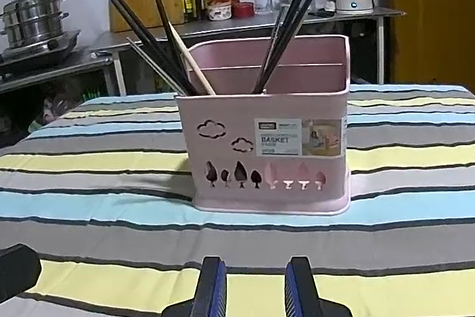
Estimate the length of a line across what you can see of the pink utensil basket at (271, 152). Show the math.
Actual span ≈ 13.7 cm
Edge pixels: (181, 125), (346, 125)
Span in the image = 346 - 181 = 165 px
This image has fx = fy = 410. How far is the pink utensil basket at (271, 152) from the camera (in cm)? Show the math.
Distance from the camera = focal length · actual span / span in the image = 410 · 13.7 / 165 = 34.0 cm
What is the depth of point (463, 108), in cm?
53.9
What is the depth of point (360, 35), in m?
1.70
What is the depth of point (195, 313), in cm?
9.3
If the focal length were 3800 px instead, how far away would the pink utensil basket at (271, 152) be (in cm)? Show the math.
Distance from the camera = focal length · actual span / span in the image = 3800 · 13.7 / 165 = 315.5 cm
